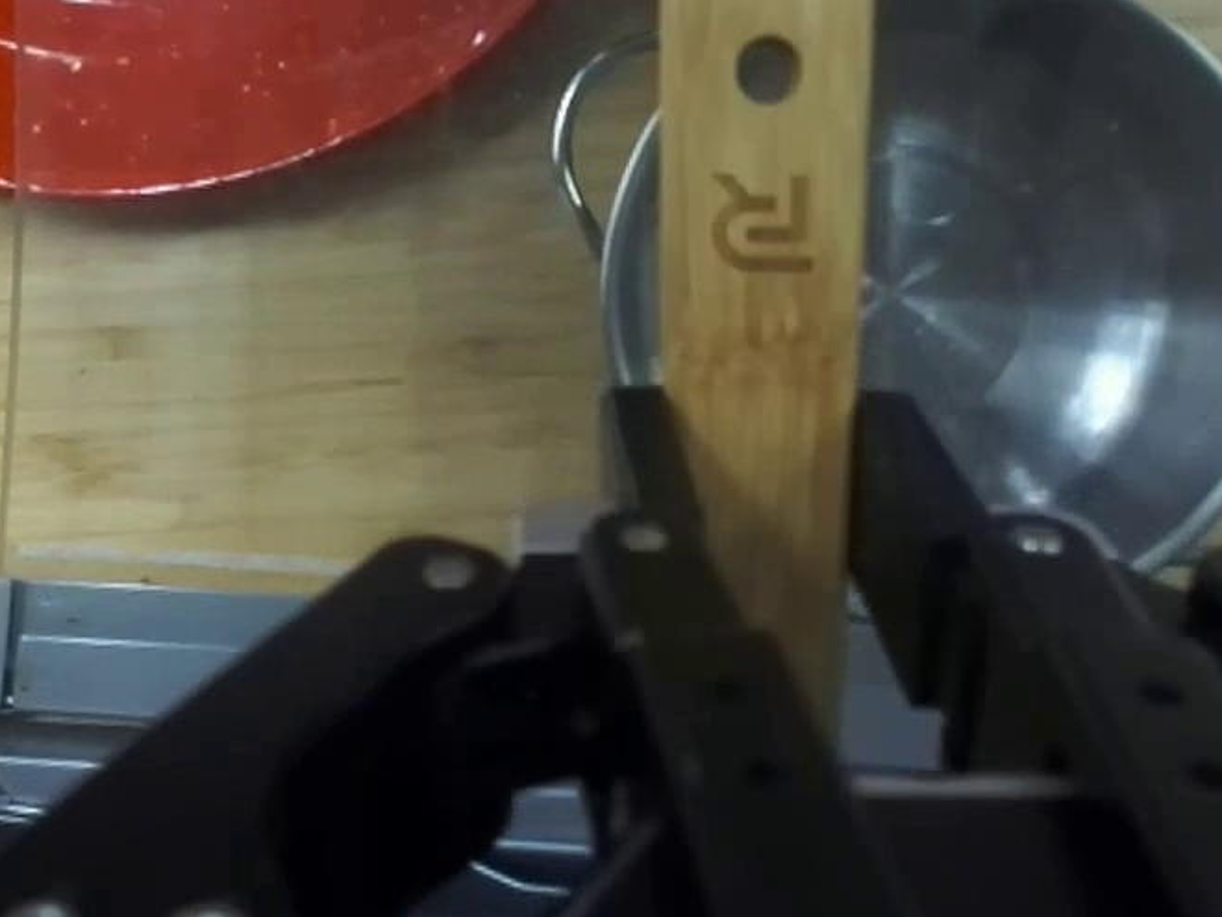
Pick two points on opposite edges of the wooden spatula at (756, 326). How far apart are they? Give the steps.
Actual span ~ 2.3 cm
Endpoints: (661, 326), (858, 326)
Span in pixels = 858 - 661 = 197 px
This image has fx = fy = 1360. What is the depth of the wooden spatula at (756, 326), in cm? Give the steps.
Distance = focal length * actual span / span in pixels = 1360 * 2.3 / 197 = 15.9 cm
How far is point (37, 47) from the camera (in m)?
0.29
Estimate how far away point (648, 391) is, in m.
0.16
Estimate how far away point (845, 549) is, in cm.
16.4
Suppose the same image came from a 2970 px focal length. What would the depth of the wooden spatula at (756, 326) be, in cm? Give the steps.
Distance = focal length * actual span / span in pixels = 2970 * 2.3 / 197 = 34.7 cm
